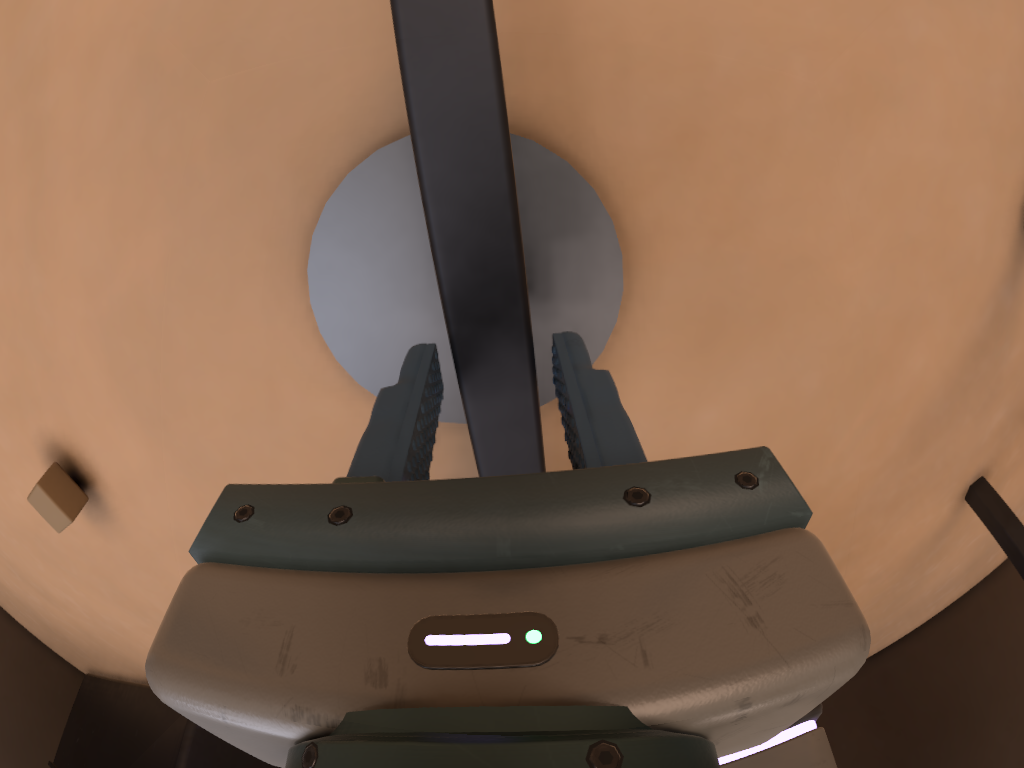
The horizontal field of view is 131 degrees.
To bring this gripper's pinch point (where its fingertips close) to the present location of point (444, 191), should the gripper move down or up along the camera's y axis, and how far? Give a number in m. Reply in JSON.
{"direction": "up", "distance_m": 0.047}

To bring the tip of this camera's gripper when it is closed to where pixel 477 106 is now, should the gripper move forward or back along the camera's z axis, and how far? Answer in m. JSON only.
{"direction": "back", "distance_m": 0.058}

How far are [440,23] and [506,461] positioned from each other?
0.15 metres

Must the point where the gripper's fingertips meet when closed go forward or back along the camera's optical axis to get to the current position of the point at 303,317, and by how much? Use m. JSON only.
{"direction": "forward", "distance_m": 0.045}

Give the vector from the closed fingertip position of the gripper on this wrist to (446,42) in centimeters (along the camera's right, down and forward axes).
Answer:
(-1.2, -8.3, -6.9)

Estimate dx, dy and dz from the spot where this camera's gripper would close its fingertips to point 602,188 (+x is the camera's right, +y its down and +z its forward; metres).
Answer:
(0.046, -0.078, 0.018)

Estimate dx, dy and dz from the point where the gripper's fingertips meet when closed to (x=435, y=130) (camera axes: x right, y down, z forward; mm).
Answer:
(-15, -62, -55)

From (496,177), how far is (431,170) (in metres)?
0.02

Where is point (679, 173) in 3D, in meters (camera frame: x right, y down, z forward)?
(0.076, -0.095, 0.177)

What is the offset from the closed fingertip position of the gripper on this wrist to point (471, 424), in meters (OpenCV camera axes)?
(-0.009, 0.023, 0.001)

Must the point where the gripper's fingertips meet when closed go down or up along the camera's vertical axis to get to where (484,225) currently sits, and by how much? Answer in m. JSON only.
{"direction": "up", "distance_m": 0.038}

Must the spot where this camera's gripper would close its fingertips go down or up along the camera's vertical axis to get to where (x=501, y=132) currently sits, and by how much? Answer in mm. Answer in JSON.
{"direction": "up", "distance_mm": 61}

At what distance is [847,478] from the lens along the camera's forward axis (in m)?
0.29

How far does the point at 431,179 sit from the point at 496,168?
1.9 cm

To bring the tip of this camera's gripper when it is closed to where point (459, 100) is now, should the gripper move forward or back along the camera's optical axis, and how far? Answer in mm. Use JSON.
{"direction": "back", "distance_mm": 59}

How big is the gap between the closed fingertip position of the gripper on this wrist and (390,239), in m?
0.07

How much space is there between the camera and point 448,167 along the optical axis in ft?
0.38

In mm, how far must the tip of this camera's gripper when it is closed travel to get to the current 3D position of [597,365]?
83

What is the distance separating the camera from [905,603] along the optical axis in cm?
50.3

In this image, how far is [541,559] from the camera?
0.202ft
